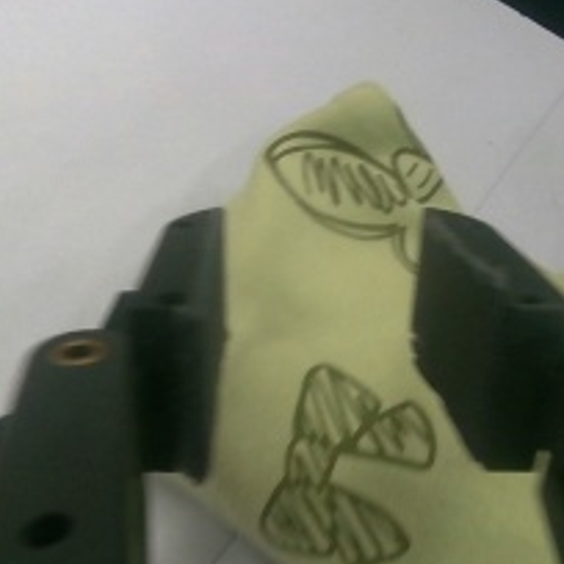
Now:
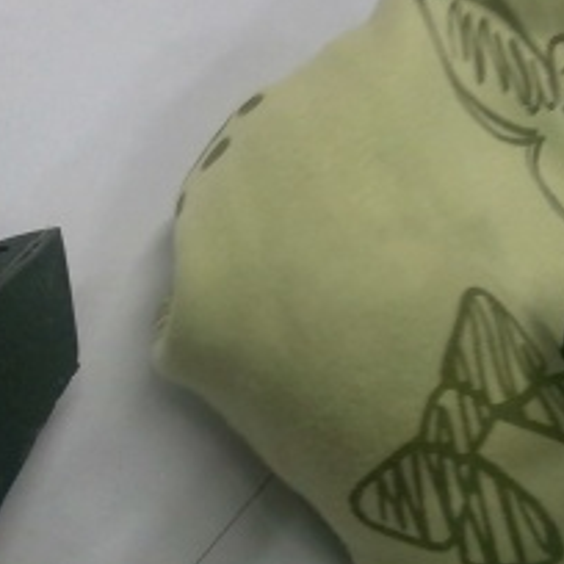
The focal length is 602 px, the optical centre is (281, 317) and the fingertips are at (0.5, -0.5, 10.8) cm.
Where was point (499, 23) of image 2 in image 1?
[346, 157]
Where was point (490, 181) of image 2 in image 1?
[350, 275]
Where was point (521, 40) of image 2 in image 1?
[367, 162]
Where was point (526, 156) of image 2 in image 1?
[392, 244]
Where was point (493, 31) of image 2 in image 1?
[343, 163]
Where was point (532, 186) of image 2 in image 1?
[396, 267]
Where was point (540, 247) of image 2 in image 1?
[396, 313]
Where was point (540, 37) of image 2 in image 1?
[383, 156]
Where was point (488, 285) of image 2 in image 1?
[334, 358]
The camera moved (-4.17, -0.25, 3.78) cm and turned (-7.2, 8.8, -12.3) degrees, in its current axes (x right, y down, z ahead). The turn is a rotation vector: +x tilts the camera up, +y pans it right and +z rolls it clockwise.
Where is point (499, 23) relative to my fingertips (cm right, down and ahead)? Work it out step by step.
In image 1: (346, 157)
Lens distortion: small
Corrected for the turn = (346, 157) rotated by (7.2, -8.8, 12.3) degrees = (297, 84)
Shift in x = 297 - 499 = -202 px
Pixels from centre = 297 - 281 = 16 px
Depth = (focal length * move right - pixels from centre * move ahead) / shift = (602 * (-4.17) - 16 * 3.78) / (-202) = (-2510.34 - 60.48) / (-202) = -2570.82 / (-202) = 12.7 cm
Right of the camera = (x - centre x) * depth / focal length = (499 - 281) * 12.7 / 602 = 4.6 cm
Down from the camera = (y - centre y) * depth / focal length = (23 - 317) * 12.7 / 602 = -6.2 cm
Offset = (right, down, depth) - fingertips = (4.6, -6.2, 12.7) - (0.5, -0.5, 10.8) = (4.1, -5.7, 1.9) cm
Between the fingers? no
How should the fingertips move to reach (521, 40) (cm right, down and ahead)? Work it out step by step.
In image 1: (367, 162)
Lens distortion: small
Corrected for the turn = (367, 162) rotated by (7.2, -8.8, 12.3) degrees = (316, 94)
Shift in x = 316 - 521 = -205 px
Pixels from centre = 316 - 281 = 35 px
Depth = (focal length * move right - pixels from centre * move ahead) / shift = (602 * (-4.17) - 35 * 3.78) / (-205) = (-2510.34 - 132.3) / (-205) = -2642.64 / (-205) = 12.9 cm
Right of the camera = (x - centre x) * depth / focal length = (521 - 281) * 12.9 / 602 = 5.1 cm
Down from the camera = (y - centre y) * depth / focal length = (40 - 317) * 12.9 / 602 = -5.9 cm
Offset = (right, down, depth) - fingertips = (5.1, -5.9, 12.9) - (0.5, -0.5, 10.8) = (4.6, -5.4, 2.1) cm
Between the fingers? no
